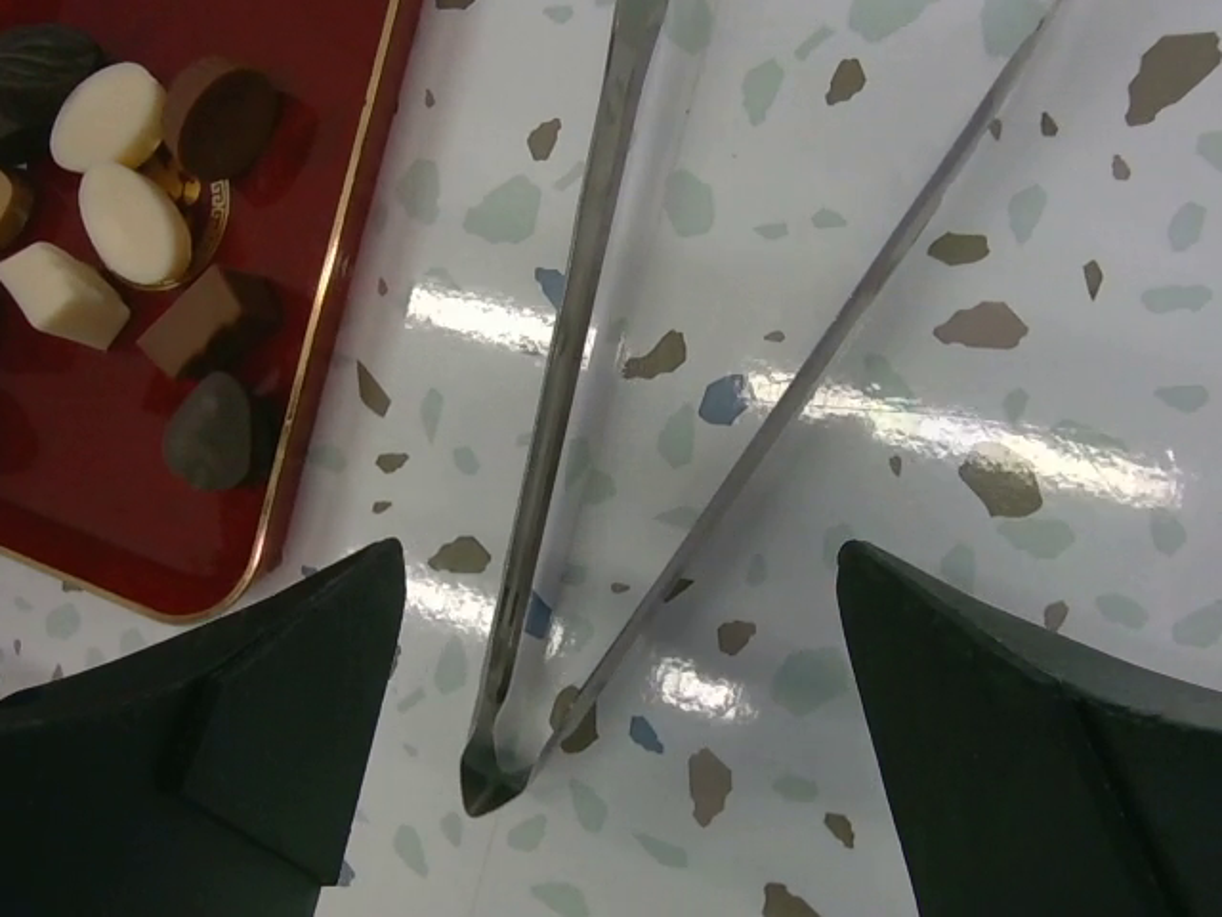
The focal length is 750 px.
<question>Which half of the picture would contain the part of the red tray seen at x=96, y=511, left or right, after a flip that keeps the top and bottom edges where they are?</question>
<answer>right</answer>
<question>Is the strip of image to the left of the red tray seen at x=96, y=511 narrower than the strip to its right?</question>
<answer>yes</answer>
